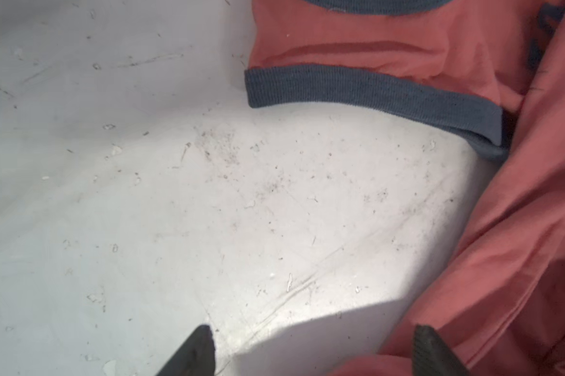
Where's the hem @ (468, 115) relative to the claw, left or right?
For the hem @ (468, 115), it's right.
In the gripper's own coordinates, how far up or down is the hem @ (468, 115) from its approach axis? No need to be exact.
Move 0.03 meters up.
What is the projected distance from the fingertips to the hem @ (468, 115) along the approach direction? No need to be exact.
Something like 0.11 meters.
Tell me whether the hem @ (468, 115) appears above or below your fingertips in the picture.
In the picture, the hem @ (468, 115) is above the fingertips.
